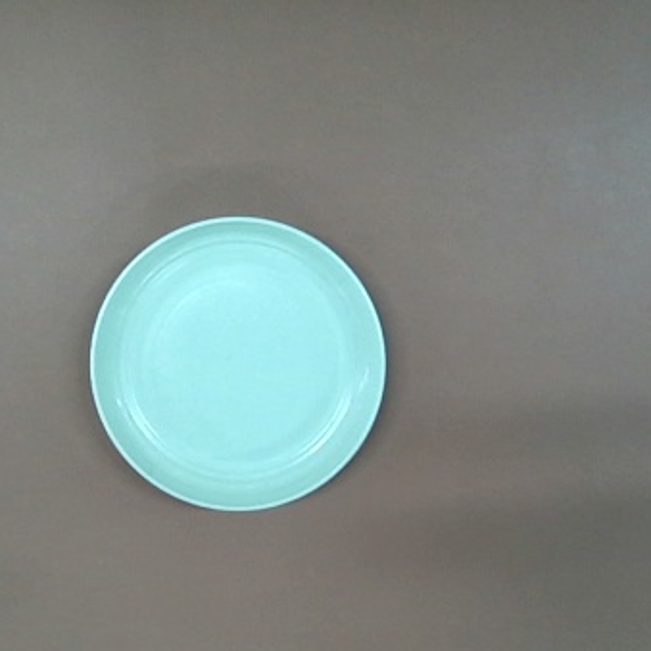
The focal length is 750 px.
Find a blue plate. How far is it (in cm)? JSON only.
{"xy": [241, 360], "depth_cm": 52.1}
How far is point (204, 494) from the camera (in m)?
0.52
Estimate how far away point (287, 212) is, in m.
0.51
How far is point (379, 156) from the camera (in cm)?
50.4
